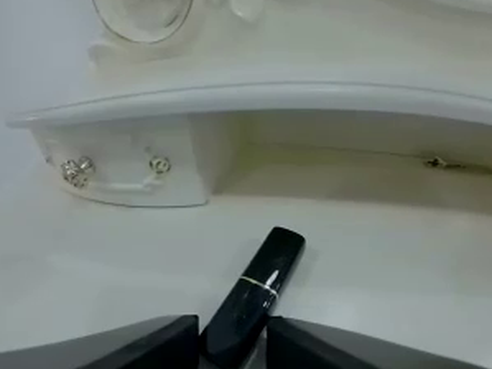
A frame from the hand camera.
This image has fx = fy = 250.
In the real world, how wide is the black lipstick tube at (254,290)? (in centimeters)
Around 2.0 centimeters across.

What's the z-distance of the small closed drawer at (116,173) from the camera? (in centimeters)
Depth: 17.1 centimeters.

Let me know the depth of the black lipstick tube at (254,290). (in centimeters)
Roughly 11.6 centimeters.

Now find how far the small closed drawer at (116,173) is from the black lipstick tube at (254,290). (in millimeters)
Around 127 millimeters, point to point.

